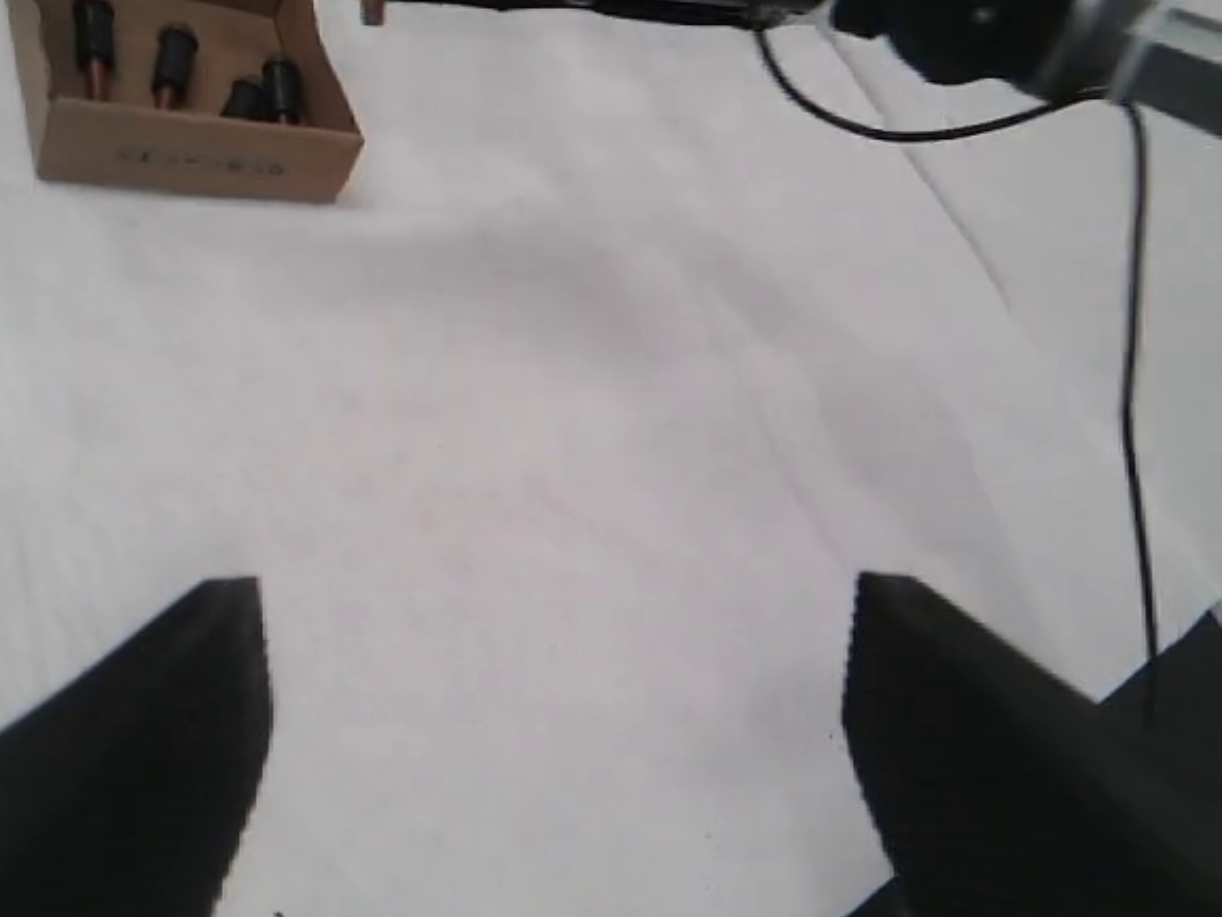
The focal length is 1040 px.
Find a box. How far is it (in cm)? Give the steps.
Pixel: (185, 164)
Opposite edges: (15, 57), (327, 57)
Size in the image = 327 - 15 = 312 px
True size ≈ 15.4 cm
Distance from the camera = focal length * true size / size in the image = 1040 * 15.4 / 312 = 51.3 cm
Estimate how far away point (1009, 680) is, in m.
0.091
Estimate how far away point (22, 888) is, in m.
0.067
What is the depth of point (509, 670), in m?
0.462
